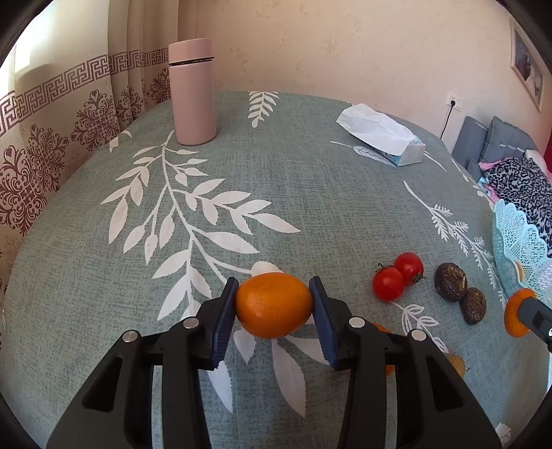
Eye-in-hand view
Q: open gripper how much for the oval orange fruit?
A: 40 mm
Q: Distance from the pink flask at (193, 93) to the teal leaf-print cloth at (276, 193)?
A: 181 mm
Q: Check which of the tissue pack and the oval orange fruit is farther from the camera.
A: the tissue pack
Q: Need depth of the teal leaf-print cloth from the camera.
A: 216 mm
